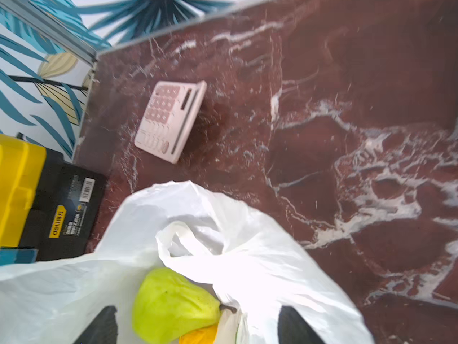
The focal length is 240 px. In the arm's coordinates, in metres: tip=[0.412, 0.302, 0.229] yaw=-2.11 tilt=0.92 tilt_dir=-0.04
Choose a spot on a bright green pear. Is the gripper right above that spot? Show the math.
Bright green pear: at (174, 306)
Where the gripper would land: (271, 294)
Offset right in the picture ~ -0.084 m
Offset up in the picture ~ -0.014 m
Picture right, in the arm's axes = (cos(yaw), sin(yaw)) = (cos(-2.11), sin(-2.11)) = (-0.513, -0.858)
Picture up, in the arm's axes = (-sin(yaw), cos(yaw)) = (0.858, -0.513)
Move = offset right * picture right + offset up * picture up = -0.084 * (-0.513, -0.858) + (-0.014) * (0.858, -0.513) = (0.031, 0.079) m
Goal = tip + move = (0.412, 0.302) + (0.031, 0.079) = (0.443, 0.381) m
Distance to move = sqrt(0.031**2 + 0.079**2) = 0.085 m
Lined up (within 0.02 m)? 0.085 >= 0.02, so no
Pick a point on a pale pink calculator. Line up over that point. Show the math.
Pale pink calculator: at (170, 120)
Where the gripper would land: (271, 294)
Offset right in the picture ~ -0.165 m
Offset up in the picture ~ 0.224 m
Picture right, in the arm's axes = (cos(yaw), sin(yaw)) = (cos(-2.11), sin(-2.11)) = (-0.513, -0.858)
Picture up, in the arm's axes = (-sin(yaw), cos(yaw)) = (0.858, -0.513)
Move = offset right * picture right + offset up * picture up = -0.165 * (-0.513, -0.858) + 0.224 * (0.858, -0.513) = (0.277, 0.027) m
Goal = tip + move = (0.412, 0.302) + (0.277, 0.027) = (0.689, 0.329) m
Distance to move = sqrt(0.277**2 + 0.027**2) = 0.278 m
Lined up before moving (within 0.02 m)? 0.278 >= 0.02, so no
